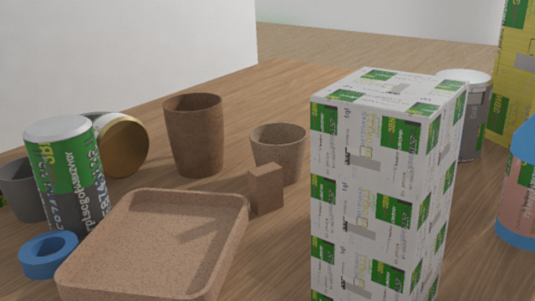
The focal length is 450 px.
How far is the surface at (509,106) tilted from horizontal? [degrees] 90°.
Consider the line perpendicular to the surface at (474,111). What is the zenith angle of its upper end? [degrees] 90°.
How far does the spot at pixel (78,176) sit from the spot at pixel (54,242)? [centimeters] 7.4 centimetres.
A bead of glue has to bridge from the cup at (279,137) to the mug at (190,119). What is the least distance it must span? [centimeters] 3.9 centimetres.
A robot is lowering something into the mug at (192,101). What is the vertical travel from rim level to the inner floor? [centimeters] 9.1 centimetres.
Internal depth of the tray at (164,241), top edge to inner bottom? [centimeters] 1.7 centimetres.
